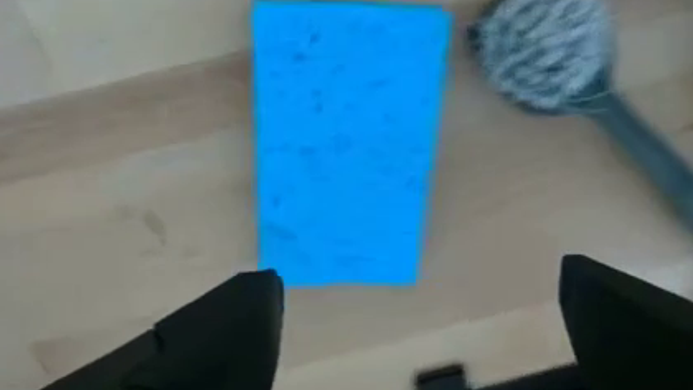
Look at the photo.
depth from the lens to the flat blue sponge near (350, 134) Relative to the camera, the flat blue sponge near (350, 134) sits at a depth of 18.7 cm.
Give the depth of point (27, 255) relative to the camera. In camera coordinates, point (27, 255) has a depth of 21.5 cm.
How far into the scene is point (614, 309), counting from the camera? The camera sees point (614, 309) at a depth of 8.4 cm.
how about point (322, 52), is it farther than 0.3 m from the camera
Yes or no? no
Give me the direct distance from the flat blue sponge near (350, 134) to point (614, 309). Between the flat blue sponge near (350, 134) and point (614, 309), the distance is 11.8 cm.
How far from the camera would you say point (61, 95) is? In camera coordinates, point (61, 95) has a depth of 18.7 cm.
